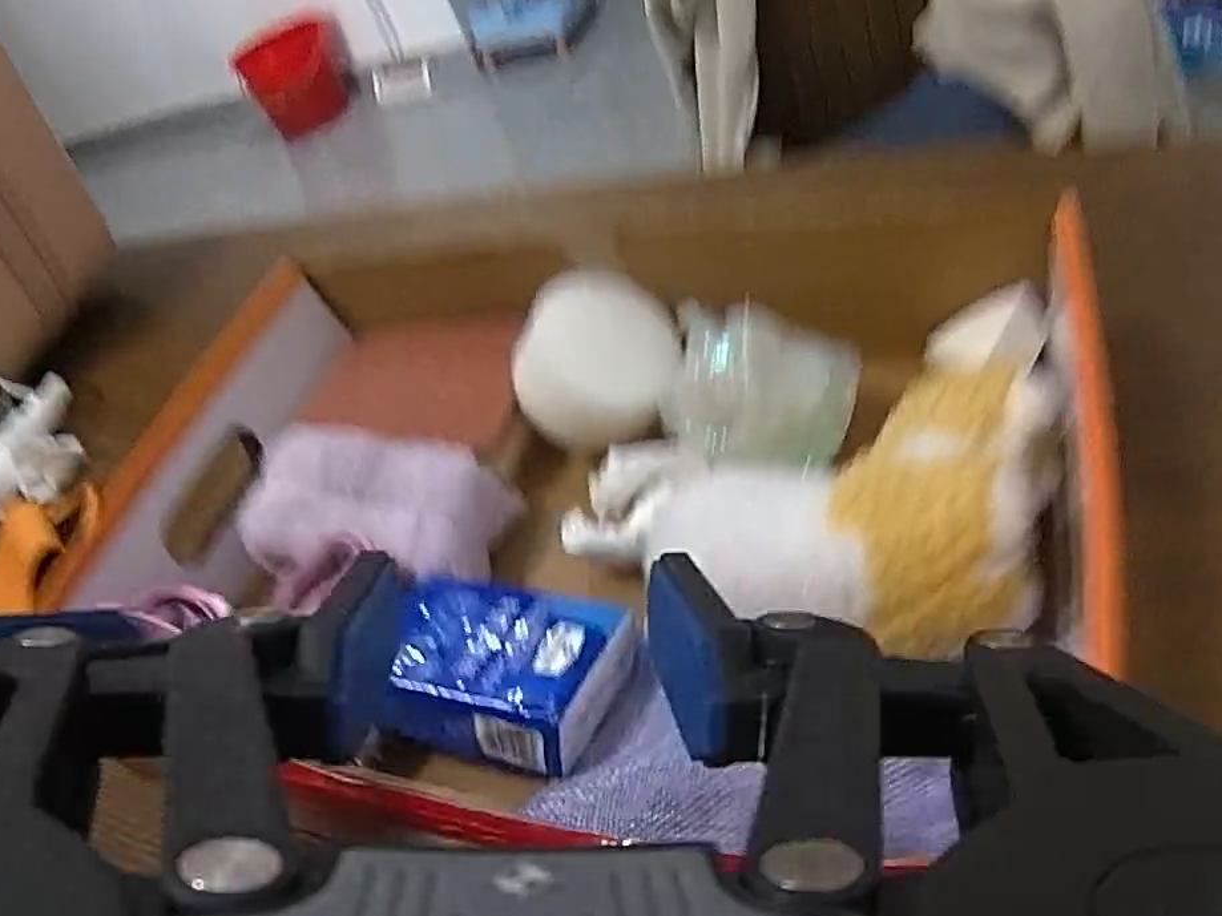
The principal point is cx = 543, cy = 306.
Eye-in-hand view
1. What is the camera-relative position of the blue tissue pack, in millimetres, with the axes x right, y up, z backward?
-9, -91, -264
